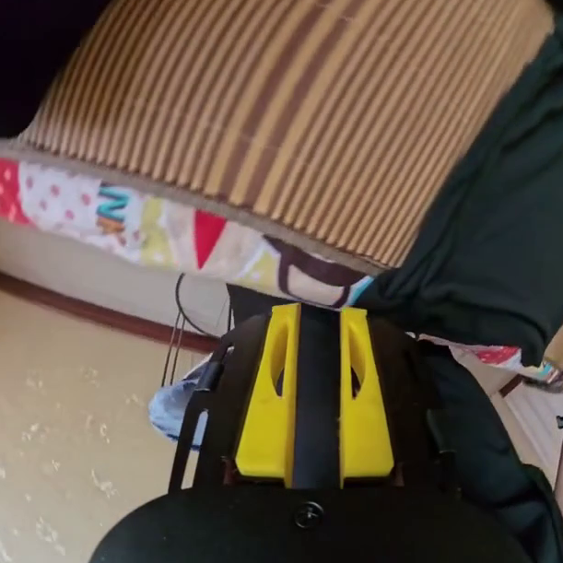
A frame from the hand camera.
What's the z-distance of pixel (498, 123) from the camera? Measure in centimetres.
19.6cm
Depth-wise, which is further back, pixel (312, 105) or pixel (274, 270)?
Pixel (274, 270)
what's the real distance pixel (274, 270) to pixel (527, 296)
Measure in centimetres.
38.3cm
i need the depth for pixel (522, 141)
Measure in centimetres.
20.5cm
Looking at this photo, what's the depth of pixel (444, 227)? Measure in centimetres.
24.3cm
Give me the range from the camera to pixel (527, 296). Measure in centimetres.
28.1cm
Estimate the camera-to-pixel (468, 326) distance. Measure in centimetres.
30.0cm
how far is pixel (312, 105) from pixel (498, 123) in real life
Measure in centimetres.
21.3cm
